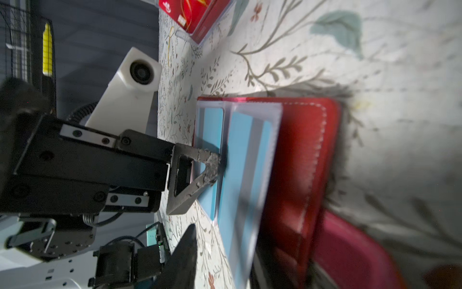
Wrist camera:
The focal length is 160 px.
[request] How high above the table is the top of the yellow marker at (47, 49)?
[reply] roughly 270mm
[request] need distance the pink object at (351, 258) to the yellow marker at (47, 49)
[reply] roughly 632mm
